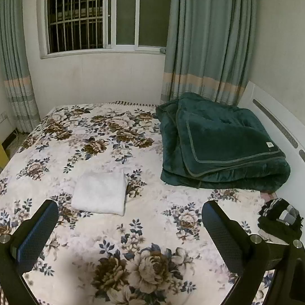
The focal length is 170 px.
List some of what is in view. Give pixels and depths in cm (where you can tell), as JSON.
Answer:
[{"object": "window", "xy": [105, 6]}, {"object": "folded green quilt", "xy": [220, 149], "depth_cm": 85.6}, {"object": "floral bedspread", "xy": [103, 141], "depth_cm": 114.7}]

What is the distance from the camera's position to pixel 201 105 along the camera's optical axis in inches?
50.76

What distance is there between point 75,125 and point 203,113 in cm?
99.1

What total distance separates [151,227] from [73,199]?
1.300ft

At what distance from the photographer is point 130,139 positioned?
118.8cm

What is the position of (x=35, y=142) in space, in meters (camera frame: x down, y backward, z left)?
(-0.078, -1.084, 0.869)

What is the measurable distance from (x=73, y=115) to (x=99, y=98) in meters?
0.496

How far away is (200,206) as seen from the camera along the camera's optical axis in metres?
0.870

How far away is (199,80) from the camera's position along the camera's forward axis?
1.566 metres

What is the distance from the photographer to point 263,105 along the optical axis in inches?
49.23

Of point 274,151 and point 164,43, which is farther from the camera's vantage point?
point 164,43

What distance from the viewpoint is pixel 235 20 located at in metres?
1.140

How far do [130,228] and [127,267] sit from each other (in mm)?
190

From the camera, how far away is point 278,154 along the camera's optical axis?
0.860 meters

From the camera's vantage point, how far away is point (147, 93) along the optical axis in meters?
1.743

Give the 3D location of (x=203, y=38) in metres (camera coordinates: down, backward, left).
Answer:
(-1.042, -1.304, -0.513)

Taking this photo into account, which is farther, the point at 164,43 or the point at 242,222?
the point at 164,43
